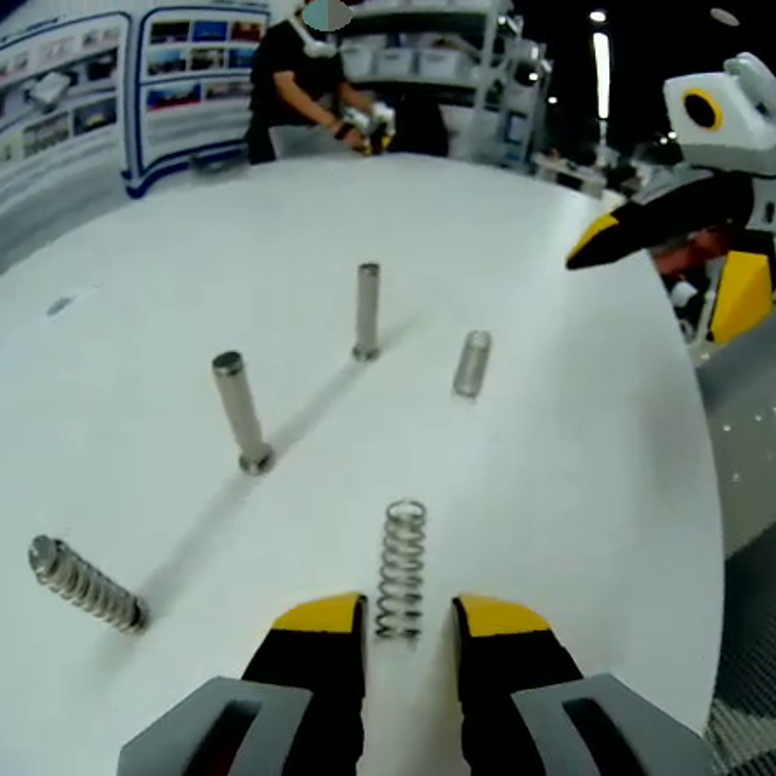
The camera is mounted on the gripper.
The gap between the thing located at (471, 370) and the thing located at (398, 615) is 3 in.
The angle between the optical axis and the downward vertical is 49 degrees.
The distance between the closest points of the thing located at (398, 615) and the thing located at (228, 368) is 2 in.
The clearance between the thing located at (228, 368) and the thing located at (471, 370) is 4 in.
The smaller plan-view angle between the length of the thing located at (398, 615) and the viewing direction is 2 degrees.
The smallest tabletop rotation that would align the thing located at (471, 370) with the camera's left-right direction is 71 degrees.
